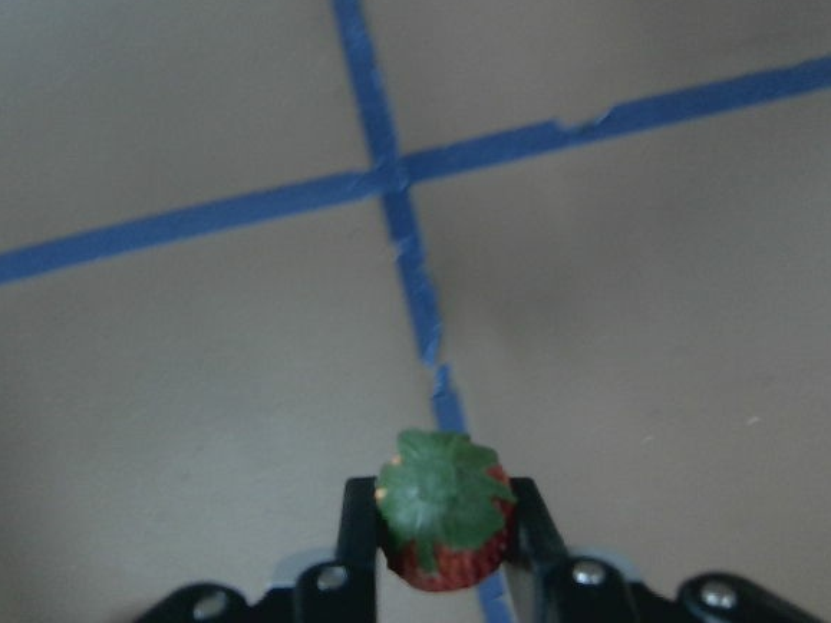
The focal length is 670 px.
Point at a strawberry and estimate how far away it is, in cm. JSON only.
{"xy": [442, 493], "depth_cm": 12.8}
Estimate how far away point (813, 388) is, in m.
0.21
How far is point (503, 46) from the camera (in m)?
0.20
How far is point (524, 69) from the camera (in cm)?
20.2
